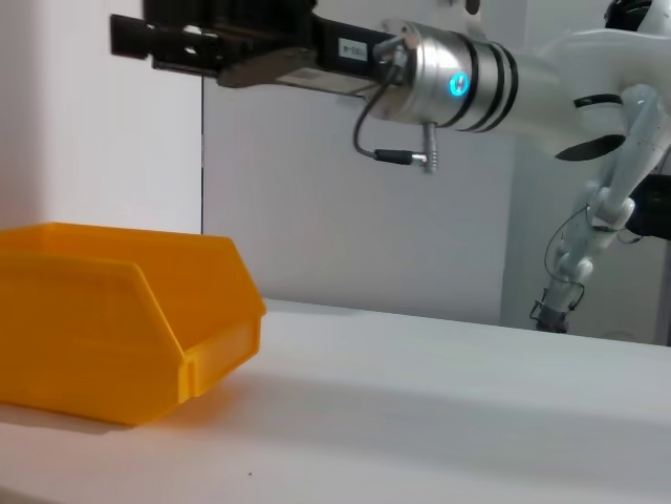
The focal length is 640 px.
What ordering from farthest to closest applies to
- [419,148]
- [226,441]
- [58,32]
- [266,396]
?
[419,148] → [58,32] → [266,396] → [226,441]

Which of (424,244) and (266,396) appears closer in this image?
(266,396)

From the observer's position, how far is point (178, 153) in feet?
2.624

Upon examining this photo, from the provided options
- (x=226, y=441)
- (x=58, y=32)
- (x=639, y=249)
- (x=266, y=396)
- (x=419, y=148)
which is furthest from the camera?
(x=639, y=249)

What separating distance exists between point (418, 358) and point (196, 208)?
15.37 inches

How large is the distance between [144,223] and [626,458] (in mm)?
547

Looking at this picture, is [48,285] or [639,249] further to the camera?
[639,249]

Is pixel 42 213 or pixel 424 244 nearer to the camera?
pixel 42 213

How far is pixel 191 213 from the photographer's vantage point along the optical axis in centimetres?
84.3

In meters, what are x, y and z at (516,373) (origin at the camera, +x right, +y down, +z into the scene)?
(0.173, 0.109, 0.589)

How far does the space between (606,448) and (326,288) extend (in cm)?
44.9

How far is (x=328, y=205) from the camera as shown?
824 mm

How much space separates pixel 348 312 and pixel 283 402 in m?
0.293

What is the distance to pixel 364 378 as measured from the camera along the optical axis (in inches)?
22.13

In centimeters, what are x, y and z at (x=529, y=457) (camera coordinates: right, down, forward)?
(13.5, 13.5, 43.0)

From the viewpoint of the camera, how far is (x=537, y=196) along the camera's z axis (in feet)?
7.253

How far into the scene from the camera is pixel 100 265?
0.419 meters

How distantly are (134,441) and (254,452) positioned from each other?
0.082 m

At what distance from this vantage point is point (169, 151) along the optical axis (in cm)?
78.1

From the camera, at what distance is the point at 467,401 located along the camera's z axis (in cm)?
51.8

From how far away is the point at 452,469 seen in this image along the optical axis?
409 mm

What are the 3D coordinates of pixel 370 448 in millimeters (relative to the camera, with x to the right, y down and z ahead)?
(29, 131, 433)

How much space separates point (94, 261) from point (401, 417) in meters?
0.247
